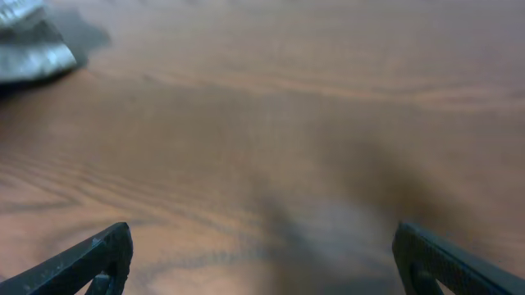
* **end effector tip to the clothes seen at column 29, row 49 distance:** 43.4 cm
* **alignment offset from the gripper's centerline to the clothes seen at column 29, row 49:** left: 31.0 cm and up: 4.3 cm
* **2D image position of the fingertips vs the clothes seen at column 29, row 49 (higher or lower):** lower
